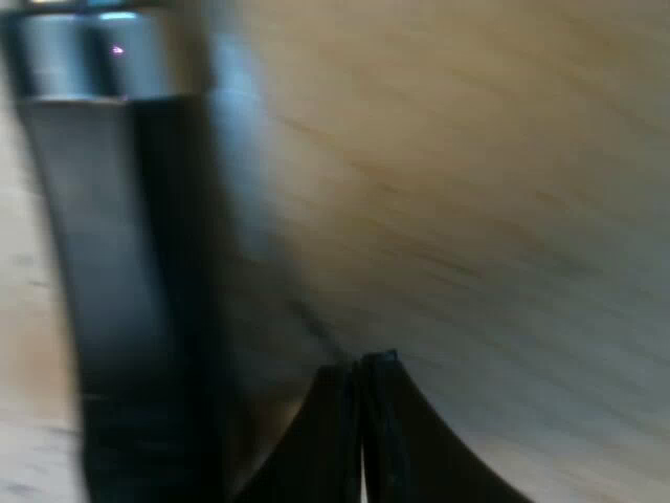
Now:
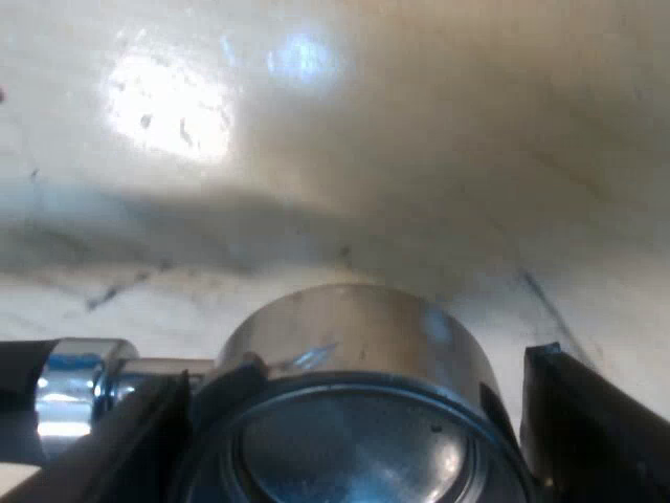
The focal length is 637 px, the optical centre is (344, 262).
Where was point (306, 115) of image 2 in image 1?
out of view
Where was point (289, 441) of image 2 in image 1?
out of view
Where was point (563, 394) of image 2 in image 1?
on the gripper
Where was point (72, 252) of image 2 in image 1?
out of view
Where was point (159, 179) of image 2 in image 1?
out of view
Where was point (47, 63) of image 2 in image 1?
out of view
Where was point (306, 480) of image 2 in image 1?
out of view
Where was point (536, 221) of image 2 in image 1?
[311, 232]
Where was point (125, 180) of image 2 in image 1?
out of view
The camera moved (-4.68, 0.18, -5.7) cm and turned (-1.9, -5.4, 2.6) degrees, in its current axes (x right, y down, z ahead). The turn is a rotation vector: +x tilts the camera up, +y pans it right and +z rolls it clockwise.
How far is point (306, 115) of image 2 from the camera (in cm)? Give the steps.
Same point in image 1: out of view, so can't triangulate
Depth ~ 16.3 cm
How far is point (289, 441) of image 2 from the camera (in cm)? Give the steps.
Same point in image 1: out of view, so can't triangulate
Depth ~ 12.2 cm
